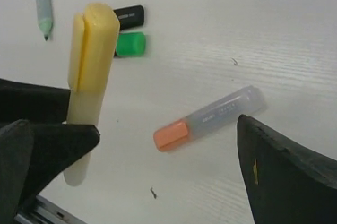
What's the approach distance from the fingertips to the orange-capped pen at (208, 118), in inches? Around 4.2 in to go.
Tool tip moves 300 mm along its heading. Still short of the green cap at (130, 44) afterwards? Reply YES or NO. NO
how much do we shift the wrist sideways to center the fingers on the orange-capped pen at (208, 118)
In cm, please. My estimate is 6.5 cm to the right.
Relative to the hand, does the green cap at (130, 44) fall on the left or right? Should be left.
